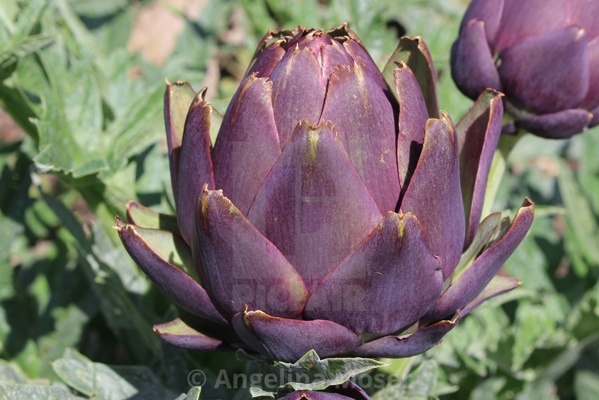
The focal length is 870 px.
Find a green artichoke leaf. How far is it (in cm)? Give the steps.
Pixel: (324, 370)
Edges: (275, 367), (387, 364)
Size in the image = √((387 − 275)² + (367 − 364)²) = 112 px
Real size ≈ 3.2 cm
Depth = focal length × real size ÷ size in the image = 870 × 3.2 ÷ 112 = 24.9 cm
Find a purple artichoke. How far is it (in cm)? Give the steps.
Pixel: (325, 208)
Edges: (124, 244), (529, 202)
Size in the image = √((529 − 124)² + (244 − 202)²) = 407 px
Real size ≈ 11.5 cm
Depth = focal length × real size ÷ size in the image = 870 × 11.5 ÷ 407 = 24.6 cm
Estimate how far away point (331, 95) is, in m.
0.24
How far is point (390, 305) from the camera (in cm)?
24.1
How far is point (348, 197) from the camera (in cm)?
23.7
